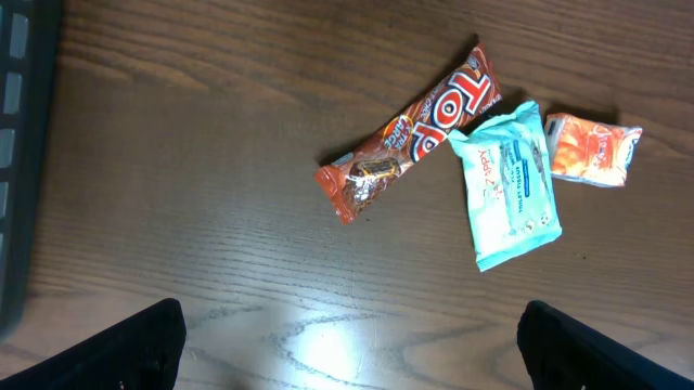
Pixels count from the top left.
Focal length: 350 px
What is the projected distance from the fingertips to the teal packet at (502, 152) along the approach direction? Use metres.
0.196 m
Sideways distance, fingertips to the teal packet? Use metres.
0.122 m to the right
